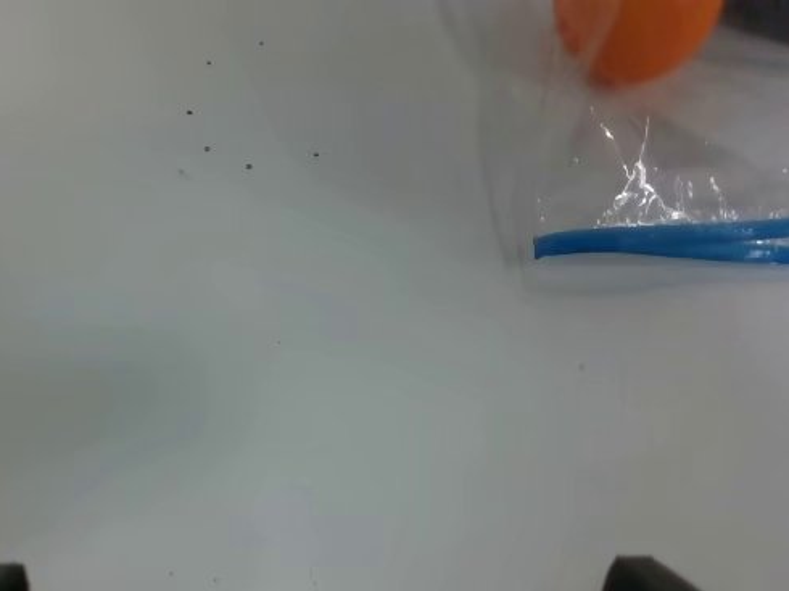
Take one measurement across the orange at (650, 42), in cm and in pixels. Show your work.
Physical size ~ 7.0 cm
Opposite edges: (564, 42), (702, 42)
Size in the image = 702 - 564 = 138 px
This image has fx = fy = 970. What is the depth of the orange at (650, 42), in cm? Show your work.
Distance from the camera = focal length * physical size / size in the image = 970 * 7.0 / 138 = 49.2 cm
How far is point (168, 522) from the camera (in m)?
0.370
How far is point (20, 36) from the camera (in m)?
0.504
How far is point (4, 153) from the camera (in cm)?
46.1
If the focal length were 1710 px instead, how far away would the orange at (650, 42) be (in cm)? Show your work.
Distance from the camera = focal length * physical size / size in the image = 1710 * 7.0 / 138 = 86.7 cm
